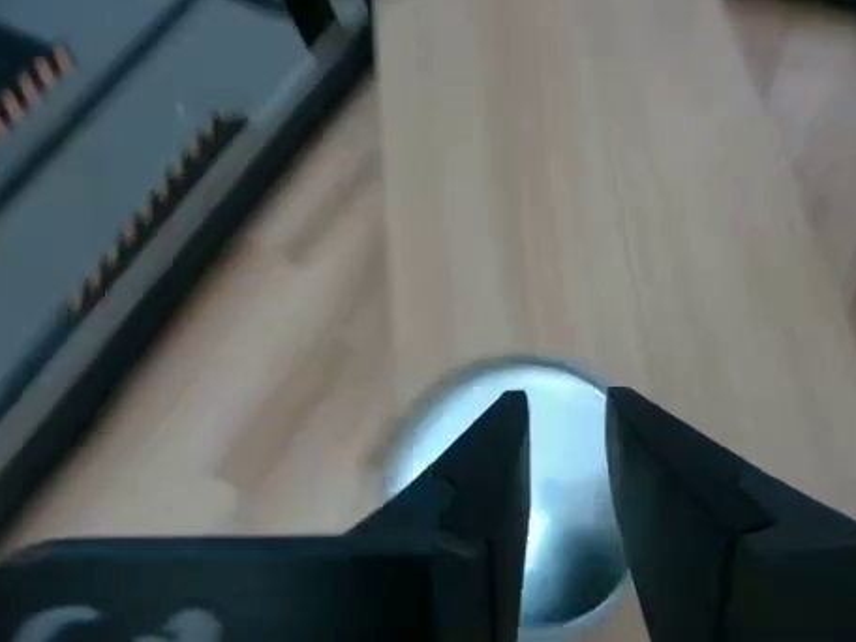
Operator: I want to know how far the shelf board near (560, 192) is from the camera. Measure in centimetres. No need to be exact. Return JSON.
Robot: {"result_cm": 30}
